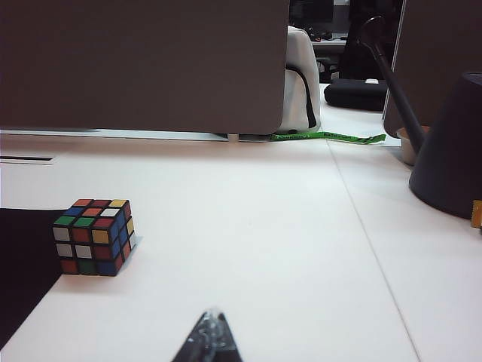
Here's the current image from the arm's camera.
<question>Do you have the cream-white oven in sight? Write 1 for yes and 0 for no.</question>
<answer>0</answer>
